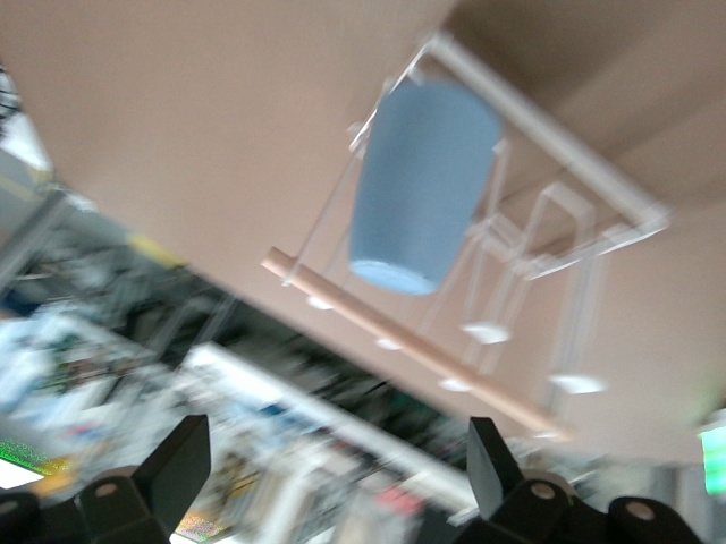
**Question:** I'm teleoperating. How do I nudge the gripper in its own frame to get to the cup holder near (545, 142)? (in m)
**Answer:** 0.142 meters to the right; 0.148 meters up; 0.174 meters forward

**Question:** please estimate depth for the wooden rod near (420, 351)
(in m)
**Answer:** 0.289 meters

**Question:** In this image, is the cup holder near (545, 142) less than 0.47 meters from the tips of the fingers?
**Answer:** yes

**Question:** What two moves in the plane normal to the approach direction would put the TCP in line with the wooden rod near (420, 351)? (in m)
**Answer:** 0.045 meters to the right; 0.002 meters up

